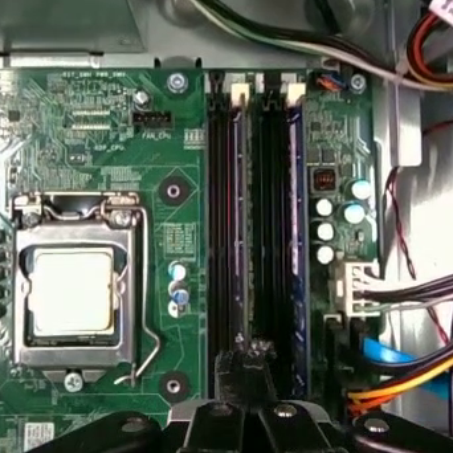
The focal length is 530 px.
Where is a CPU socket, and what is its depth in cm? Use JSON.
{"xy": [81, 241], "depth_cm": 20.0}
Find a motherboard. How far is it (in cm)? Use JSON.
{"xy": [31, 251], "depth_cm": 20.0}
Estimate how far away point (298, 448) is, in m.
0.097
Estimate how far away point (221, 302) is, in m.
0.202
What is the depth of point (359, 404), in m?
0.173
